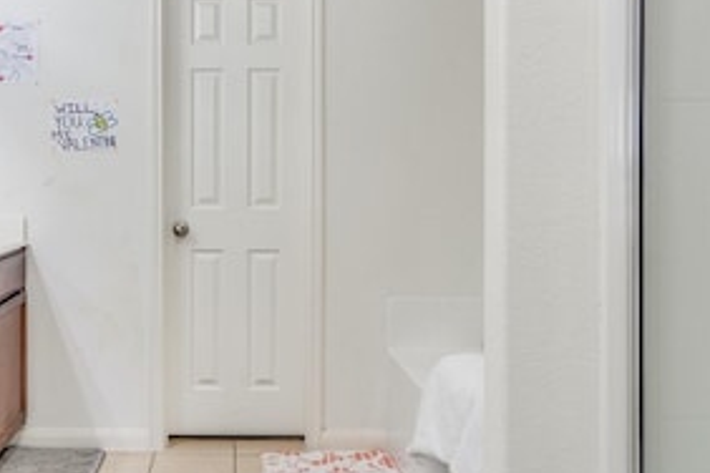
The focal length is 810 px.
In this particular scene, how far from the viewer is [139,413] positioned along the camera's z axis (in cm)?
329

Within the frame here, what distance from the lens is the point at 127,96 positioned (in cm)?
318

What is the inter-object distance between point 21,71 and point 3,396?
1301mm

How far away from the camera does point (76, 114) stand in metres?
3.15

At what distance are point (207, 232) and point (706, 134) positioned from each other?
6.98 ft

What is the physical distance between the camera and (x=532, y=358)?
1.81 metres

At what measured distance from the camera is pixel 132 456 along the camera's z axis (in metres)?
3.23

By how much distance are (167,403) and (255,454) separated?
0.43m

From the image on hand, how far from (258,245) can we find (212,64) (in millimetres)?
790

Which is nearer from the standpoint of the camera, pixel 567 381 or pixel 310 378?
pixel 567 381

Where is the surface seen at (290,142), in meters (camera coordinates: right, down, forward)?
(-0.28, -0.40, 3.40)

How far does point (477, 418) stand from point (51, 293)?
5.85 ft

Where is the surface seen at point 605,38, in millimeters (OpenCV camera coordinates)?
(505, -415, 1784)

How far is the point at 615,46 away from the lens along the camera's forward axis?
1778 millimetres

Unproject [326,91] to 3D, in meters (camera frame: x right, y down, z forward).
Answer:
(-0.13, -0.59, 3.31)

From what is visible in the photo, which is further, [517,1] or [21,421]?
[21,421]

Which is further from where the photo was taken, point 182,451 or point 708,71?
point 182,451

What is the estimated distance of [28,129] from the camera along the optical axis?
3.13 metres

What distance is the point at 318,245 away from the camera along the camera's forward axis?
334cm

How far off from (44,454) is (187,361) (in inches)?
27.3

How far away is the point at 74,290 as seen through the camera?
3.21 metres
